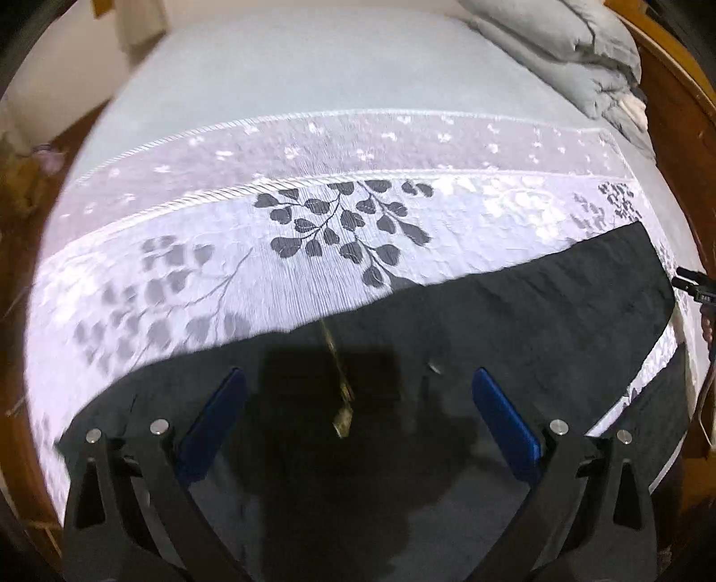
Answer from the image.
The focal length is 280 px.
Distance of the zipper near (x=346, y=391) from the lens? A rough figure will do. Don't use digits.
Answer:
eighteen centimetres
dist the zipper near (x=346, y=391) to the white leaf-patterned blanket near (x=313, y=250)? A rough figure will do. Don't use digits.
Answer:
thirteen centimetres
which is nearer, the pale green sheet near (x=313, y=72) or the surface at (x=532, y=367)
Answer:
the surface at (x=532, y=367)
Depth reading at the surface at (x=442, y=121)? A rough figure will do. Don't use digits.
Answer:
thirty-six centimetres
